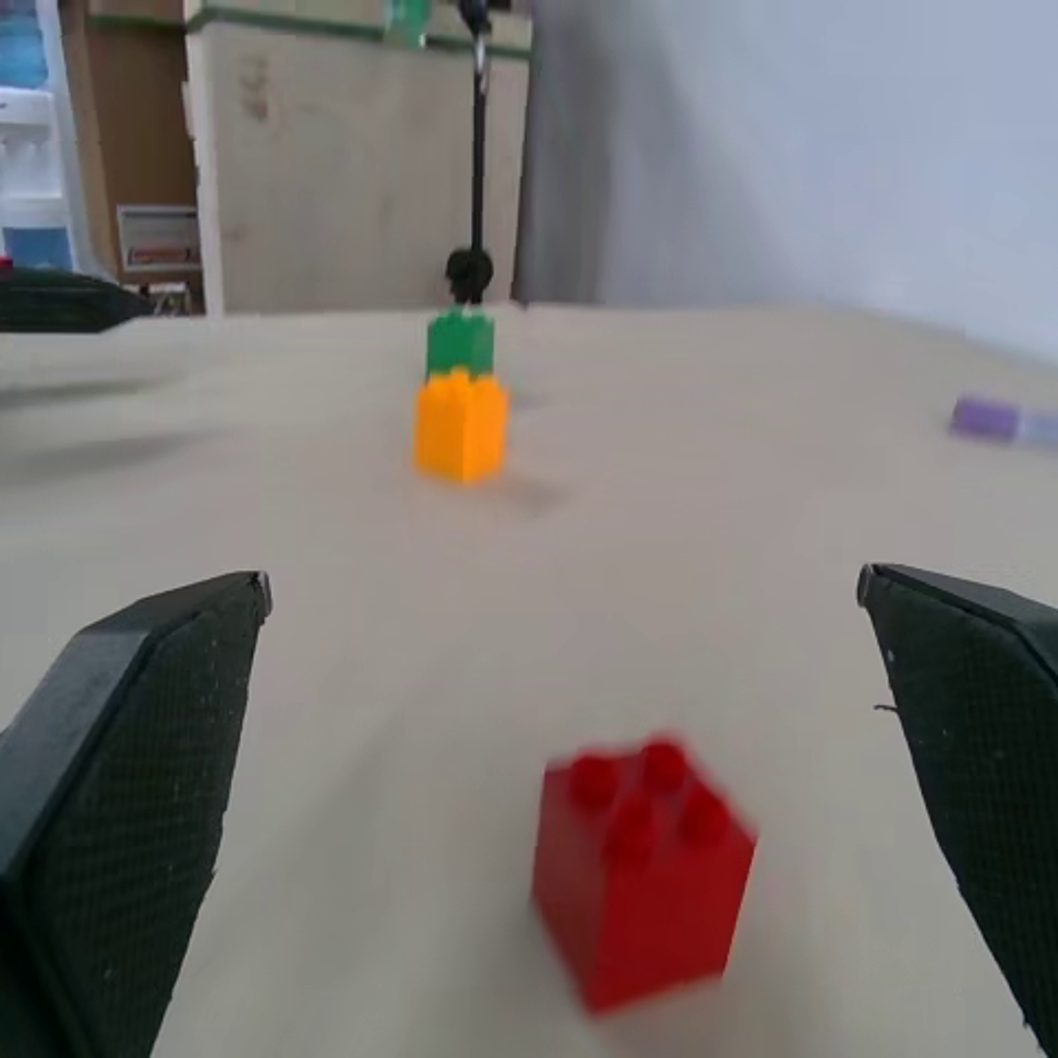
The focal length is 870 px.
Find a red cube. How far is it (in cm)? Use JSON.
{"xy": [642, 871], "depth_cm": 14.5}
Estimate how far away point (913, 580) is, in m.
0.091
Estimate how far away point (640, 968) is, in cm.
15.6
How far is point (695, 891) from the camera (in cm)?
15.1
